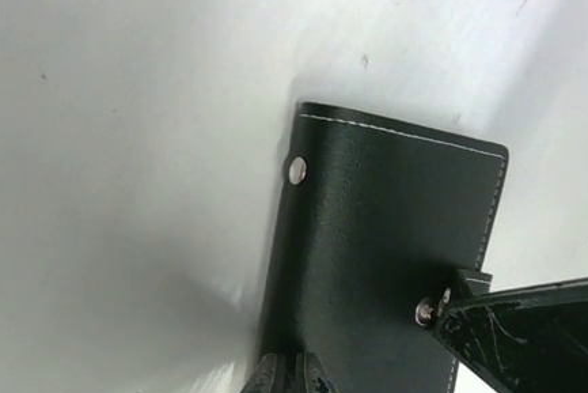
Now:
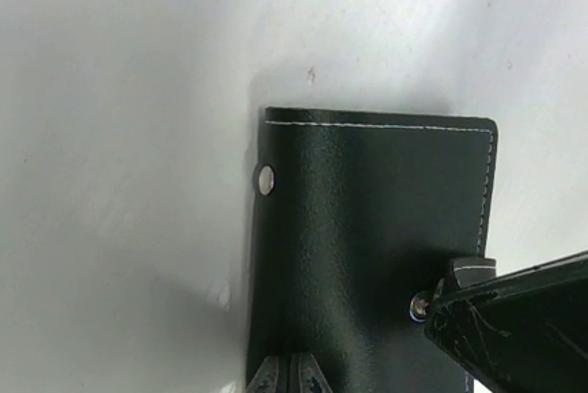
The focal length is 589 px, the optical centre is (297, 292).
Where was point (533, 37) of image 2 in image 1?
[549, 49]
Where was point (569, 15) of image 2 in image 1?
[581, 32]
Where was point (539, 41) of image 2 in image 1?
[554, 53]
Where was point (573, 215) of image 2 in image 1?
[568, 218]
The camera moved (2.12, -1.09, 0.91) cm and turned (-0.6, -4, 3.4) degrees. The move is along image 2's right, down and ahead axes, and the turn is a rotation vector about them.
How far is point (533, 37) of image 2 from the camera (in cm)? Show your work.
Same point in image 1: (549, 49)
Lens distortion: small
Corrected for the turn = (549, 49) rotated by (0.6, 4, -3.4) degrees = (585, 17)
Disparity in x = 585 - 533 = 52 px
Pixels from centre = 585 - 297 = 288 px
Depth = (focal length * move right - pixels from centre * move ahead) / disparity = (589 * 2.12 - 288 * 0.91) / 52 = (1248.68 - 262.08) / 52 = 986.6 / 52 = 19.0 cm
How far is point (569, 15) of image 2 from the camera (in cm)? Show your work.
Same point in image 1: (581, 32)
Lens distortion: small
Corrected for the turn = (581, 32) rotated by (0.6, 4, -3.4) degrees = (618, -3)
Disparity in x = 618 - 569 = 49 px
Pixels from centre = 618 - 297 = 321 px
Depth = (focal length * move right - pixels from centre * move ahead) / disparity = (589 * 2.12 - 321 * 0.91) / 49 = (1248.68 - 292.11) / 49 = 956.57 / 49 = 19.5 cm
